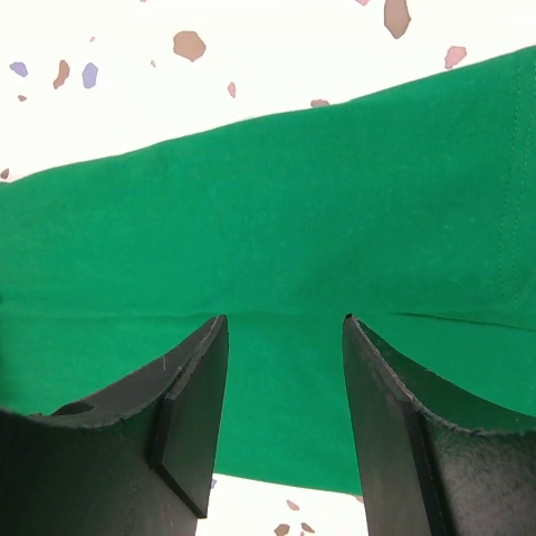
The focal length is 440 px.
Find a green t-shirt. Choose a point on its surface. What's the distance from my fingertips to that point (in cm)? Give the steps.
Where the fingertips would meet: pixel (284, 327), depth ~ 14.9 cm
Green t-shirt: pixel (419, 207), depth ~ 21.6 cm
Forward = object depth - fingertip depth = 21.6 - 14.9 = 6.7 cm
Right of the fingertips ~ 6.6 cm
Down from the fingertips ~ -5.1 cm
Distance = sqrt(forward**2 + right**2 + down**2) = sqrt(6.7**2 + 6.6**2 + (-5.1)**2) = 10.7 cm
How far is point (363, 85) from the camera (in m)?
0.218
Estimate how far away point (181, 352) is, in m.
0.108
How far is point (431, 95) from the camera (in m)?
0.203
